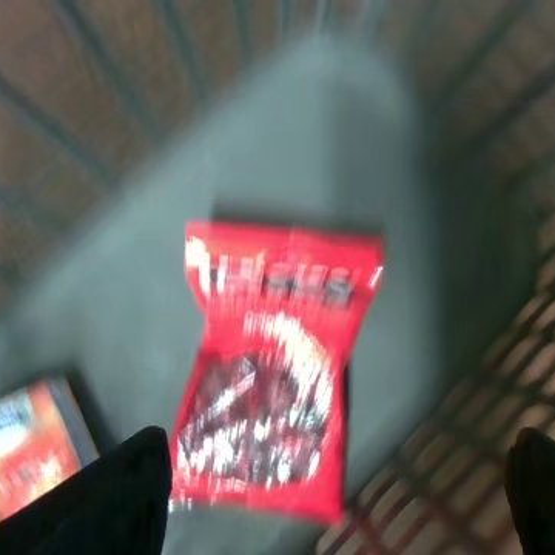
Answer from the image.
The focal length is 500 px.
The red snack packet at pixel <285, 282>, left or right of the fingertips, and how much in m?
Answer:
Looks like 0.033 metres left.
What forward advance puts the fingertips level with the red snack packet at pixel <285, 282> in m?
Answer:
About 0.229 metres, forward only.
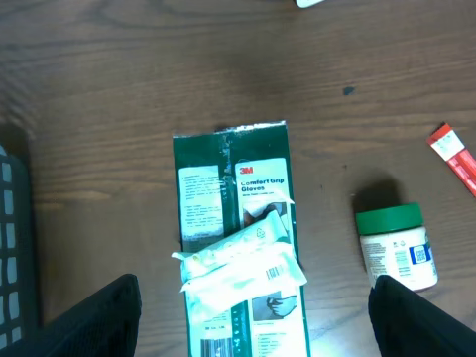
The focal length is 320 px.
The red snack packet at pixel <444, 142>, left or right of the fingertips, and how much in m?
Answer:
Looks like 0.230 metres right.
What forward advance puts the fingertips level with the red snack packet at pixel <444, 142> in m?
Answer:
About 0.293 metres, forward only.
